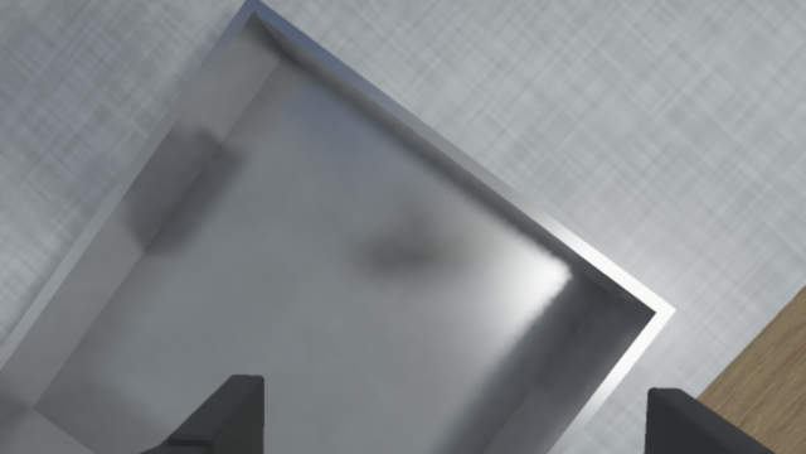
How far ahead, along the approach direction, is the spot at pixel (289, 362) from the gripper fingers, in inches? 6 inches forward.
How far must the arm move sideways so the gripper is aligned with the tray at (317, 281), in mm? That's 55 millimeters left.
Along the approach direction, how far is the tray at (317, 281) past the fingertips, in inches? 6 inches along the approach axis.
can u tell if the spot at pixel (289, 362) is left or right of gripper It's left for the spot at pixel (289, 362).
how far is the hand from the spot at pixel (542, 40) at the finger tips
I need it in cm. About 20 centimeters straight-line.
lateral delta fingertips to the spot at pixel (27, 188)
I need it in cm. I'd say 21 centimeters left.
